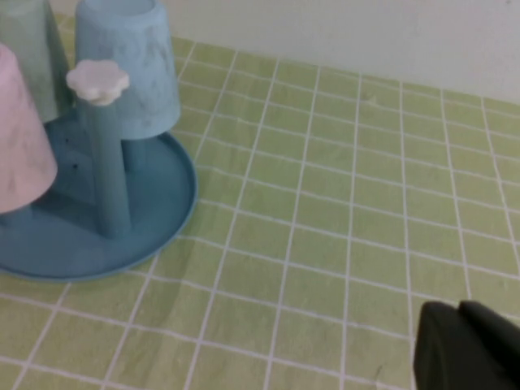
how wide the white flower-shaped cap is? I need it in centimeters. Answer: 3.1
